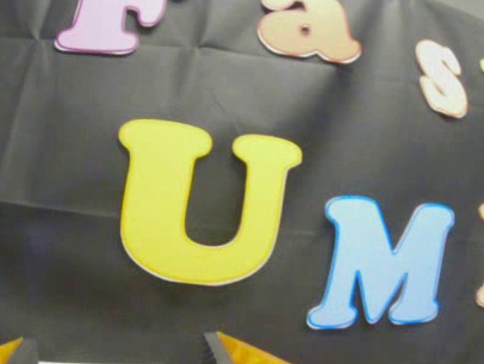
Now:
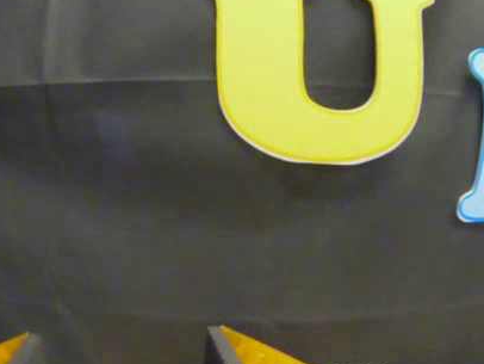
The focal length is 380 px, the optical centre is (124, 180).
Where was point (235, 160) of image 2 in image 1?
[129, 274]
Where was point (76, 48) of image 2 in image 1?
[24, 177]
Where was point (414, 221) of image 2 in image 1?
[269, 326]
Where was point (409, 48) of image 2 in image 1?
[271, 202]
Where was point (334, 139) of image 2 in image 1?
[203, 266]
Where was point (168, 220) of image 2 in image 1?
[71, 313]
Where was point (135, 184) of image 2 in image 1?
[50, 284]
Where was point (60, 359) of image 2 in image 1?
out of view
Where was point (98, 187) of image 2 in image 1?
[21, 283]
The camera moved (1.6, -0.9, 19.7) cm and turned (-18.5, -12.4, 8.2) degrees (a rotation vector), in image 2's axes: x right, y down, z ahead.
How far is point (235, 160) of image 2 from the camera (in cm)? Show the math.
Same point in image 1: (129, 274)
Lens distortion: too large to triangulate
Depth ≈ 51.5 cm
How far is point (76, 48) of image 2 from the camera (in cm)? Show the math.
Same point in image 1: (24, 177)
Lens distortion: too large to triangulate
Depth ≈ 55.7 cm
